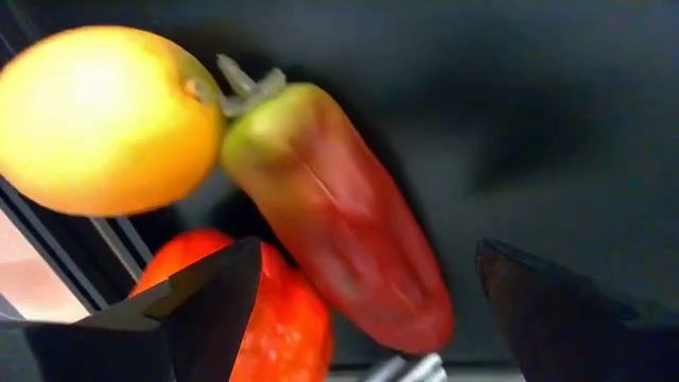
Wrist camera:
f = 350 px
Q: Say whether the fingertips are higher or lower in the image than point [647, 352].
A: higher
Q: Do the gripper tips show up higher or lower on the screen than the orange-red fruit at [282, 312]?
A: higher
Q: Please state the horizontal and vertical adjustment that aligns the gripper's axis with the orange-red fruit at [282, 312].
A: left by 3.2 cm, down by 3.0 cm
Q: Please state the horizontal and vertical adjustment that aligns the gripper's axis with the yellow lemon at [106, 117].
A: left by 7.4 cm, up by 4.3 cm
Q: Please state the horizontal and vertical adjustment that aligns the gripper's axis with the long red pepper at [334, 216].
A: left by 1.2 cm, up by 1.0 cm
